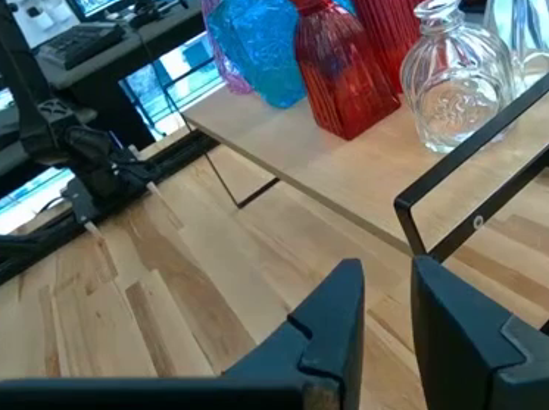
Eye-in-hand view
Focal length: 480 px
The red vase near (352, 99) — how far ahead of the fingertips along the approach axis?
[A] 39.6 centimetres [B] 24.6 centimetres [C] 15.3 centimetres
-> B
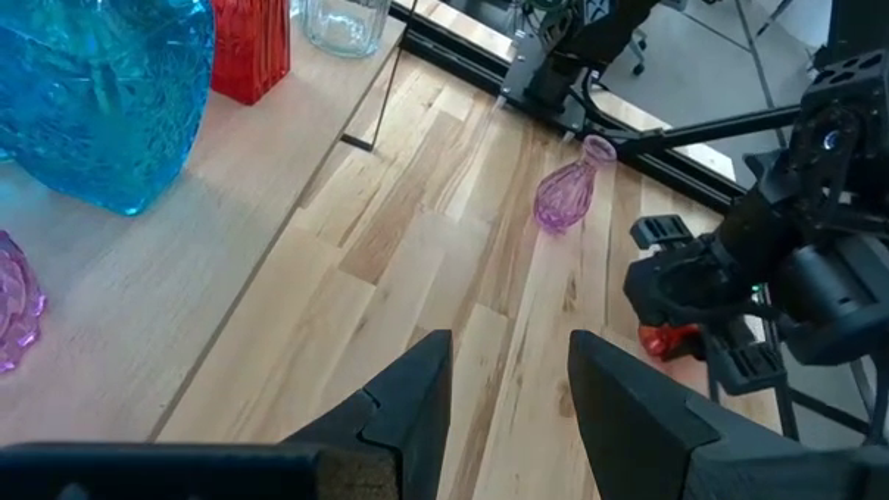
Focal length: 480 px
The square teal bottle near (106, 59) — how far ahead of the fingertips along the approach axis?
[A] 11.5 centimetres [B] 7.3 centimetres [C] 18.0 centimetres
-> B
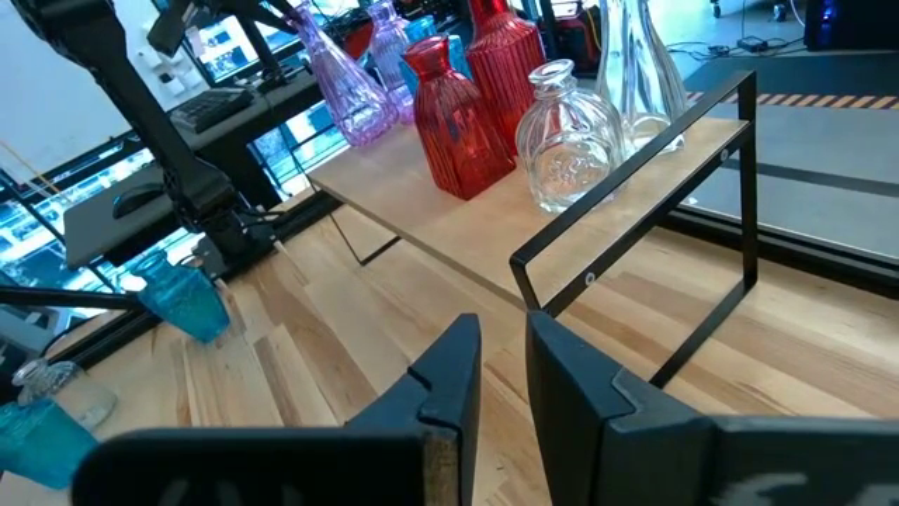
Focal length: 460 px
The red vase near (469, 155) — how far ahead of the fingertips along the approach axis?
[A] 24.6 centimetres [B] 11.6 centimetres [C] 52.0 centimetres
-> A
